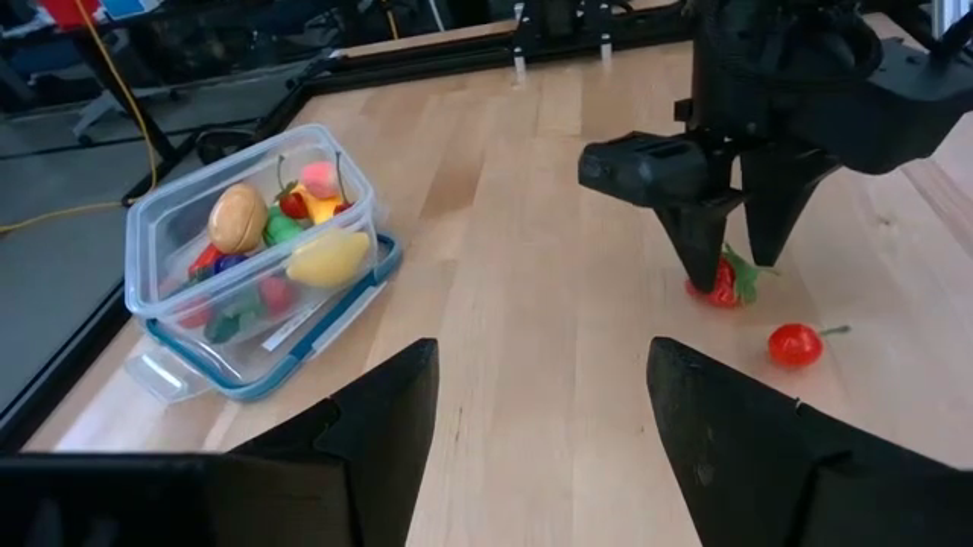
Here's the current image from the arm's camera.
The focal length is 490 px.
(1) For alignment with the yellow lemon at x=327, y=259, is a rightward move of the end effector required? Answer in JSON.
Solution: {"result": false}
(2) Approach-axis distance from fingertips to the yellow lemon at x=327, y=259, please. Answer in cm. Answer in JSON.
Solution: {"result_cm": 22.6}
